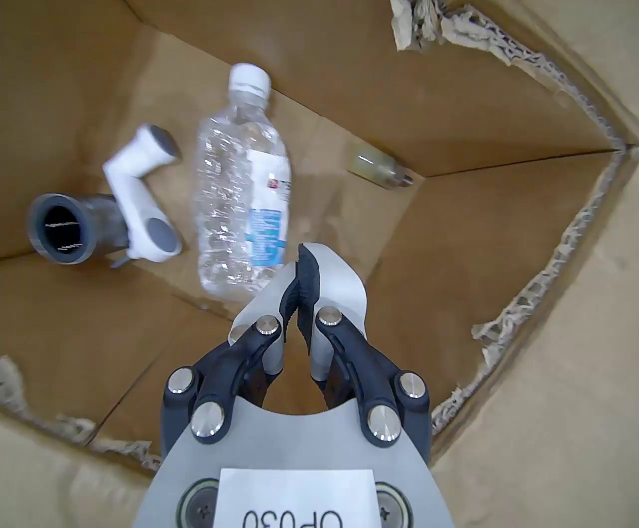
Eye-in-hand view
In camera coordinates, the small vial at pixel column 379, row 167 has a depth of 203 mm.
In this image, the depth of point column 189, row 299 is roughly 242 mm.
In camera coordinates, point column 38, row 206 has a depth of 157 mm.
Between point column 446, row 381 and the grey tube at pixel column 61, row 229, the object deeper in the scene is the grey tube at pixel column 61, row 229.
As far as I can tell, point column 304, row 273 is 109 mm from the camera.
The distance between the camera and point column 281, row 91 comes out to 204 mm.
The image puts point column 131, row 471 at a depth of 107 mm.
